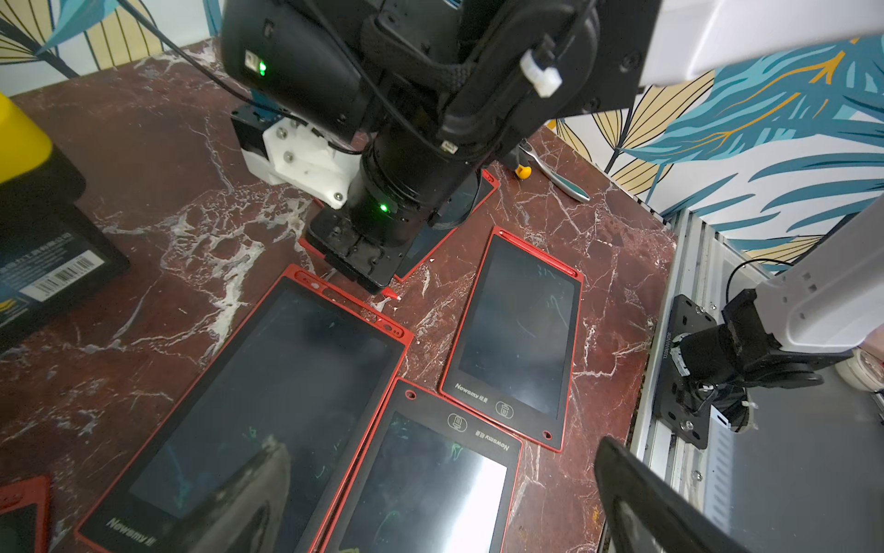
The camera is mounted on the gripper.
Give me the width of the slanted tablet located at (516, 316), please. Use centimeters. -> Something like 14.4 centimeters.
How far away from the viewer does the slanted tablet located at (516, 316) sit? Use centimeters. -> Looks like 37.4 centimeters.
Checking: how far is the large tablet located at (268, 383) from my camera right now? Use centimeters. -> I'd say 26.7 centimeters.
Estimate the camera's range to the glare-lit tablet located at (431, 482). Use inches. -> I'd estimate 10.8 inches.
